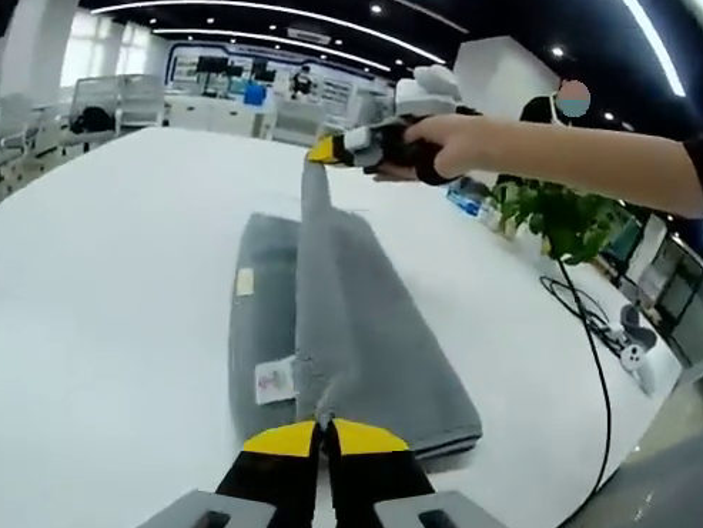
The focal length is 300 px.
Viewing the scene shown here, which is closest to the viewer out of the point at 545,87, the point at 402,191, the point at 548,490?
the point at 548,490

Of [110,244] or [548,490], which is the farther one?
[110,244]

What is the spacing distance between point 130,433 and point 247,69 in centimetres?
627.7

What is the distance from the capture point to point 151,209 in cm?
36.1

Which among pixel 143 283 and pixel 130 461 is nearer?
pixel 130 461

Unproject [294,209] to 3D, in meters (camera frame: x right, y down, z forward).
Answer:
(-0.097, -0.094, 0.504)

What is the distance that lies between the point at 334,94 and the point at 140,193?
6198 mm

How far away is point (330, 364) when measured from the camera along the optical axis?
13.0cm

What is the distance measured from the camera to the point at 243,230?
385mm

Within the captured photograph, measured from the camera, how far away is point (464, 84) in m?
3.262

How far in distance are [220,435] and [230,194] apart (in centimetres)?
41.8

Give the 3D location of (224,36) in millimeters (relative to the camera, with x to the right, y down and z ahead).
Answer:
(-2582, -4902, 4636)

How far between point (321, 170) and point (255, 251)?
120 millimetres

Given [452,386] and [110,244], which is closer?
[452,386]

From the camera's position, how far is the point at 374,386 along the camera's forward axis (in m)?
0.215

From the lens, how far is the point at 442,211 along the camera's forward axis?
0.855 meters

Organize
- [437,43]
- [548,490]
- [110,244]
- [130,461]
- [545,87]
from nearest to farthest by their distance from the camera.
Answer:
[130,461]
[548,490]
[110,244]
[545,87]
[437,43]

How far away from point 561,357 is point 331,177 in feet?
2.201

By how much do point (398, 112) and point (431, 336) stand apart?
0.774 feet

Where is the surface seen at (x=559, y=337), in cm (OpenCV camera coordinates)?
(36.7, 12.1, 42.6)

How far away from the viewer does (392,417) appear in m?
0.191

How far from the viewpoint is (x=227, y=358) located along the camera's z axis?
20.6 centimetres

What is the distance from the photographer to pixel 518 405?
256 mm
